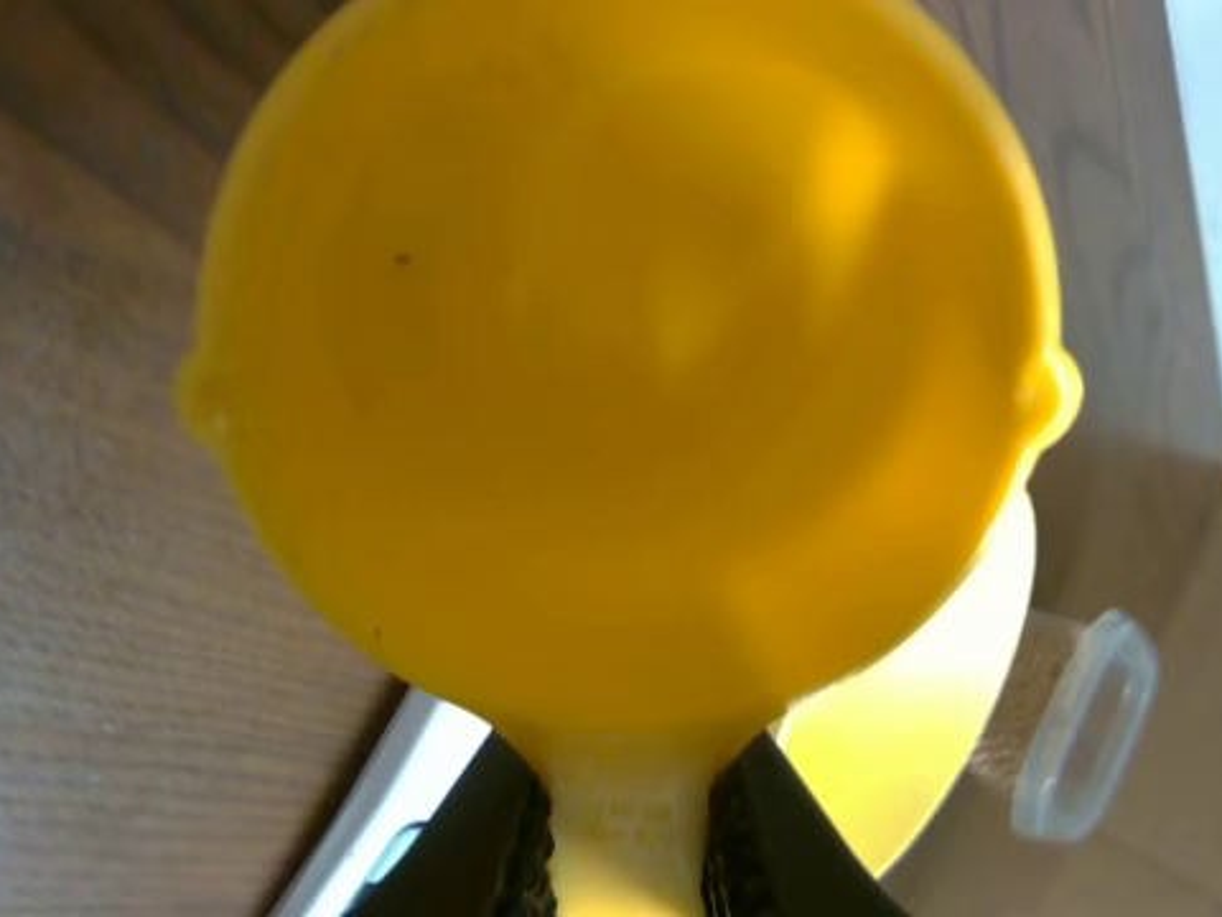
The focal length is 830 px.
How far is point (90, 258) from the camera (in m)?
0.134
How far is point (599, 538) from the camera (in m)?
0.087
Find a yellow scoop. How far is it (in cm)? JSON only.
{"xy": [632, 385], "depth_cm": 8.6}
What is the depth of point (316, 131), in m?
0.074
